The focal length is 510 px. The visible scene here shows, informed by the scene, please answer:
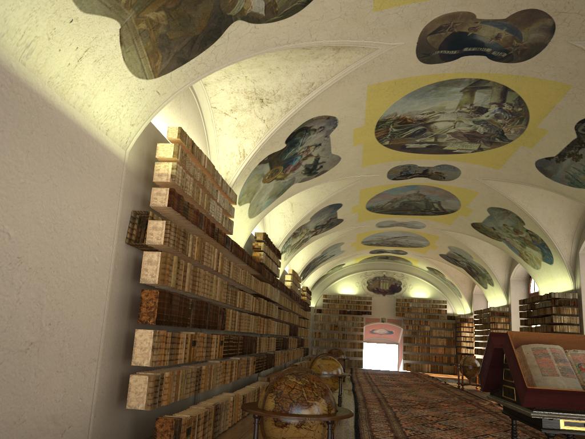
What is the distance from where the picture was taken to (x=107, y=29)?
570 centimetres

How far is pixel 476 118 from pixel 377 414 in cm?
783

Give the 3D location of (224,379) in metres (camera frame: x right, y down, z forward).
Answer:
(-1.47, 3.23, 10.88)

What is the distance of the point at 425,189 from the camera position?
19.1m

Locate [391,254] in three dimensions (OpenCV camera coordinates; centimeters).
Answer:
(649, 161, 3334)

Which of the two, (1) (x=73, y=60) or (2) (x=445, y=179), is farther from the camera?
(2) (x=445, y=179)

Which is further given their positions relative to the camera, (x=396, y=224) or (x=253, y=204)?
(x=396, y=224)

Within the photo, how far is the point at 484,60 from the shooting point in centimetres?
1032

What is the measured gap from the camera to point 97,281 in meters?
6.42

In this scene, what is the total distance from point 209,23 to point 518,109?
8203mm

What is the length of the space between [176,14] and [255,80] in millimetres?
3830

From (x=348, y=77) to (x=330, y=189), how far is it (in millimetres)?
7651

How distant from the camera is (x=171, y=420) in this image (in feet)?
22.1

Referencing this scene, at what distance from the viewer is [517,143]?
13667 mm

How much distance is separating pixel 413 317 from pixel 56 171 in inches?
1245

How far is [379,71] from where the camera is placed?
10.5 meters

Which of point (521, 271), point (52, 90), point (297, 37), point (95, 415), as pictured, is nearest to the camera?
point (52, 90)

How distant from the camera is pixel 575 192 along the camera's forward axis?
14572 mm

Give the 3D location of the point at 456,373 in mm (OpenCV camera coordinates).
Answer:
(10454, 9187, 32353)

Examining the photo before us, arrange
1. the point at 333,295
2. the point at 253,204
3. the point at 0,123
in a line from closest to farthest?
1. the point at 0,123
2. the point at 253,204
3. the point at 333,295

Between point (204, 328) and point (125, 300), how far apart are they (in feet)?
6.72

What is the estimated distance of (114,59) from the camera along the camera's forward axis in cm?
606

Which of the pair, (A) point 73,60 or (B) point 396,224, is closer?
(A) point 73,60
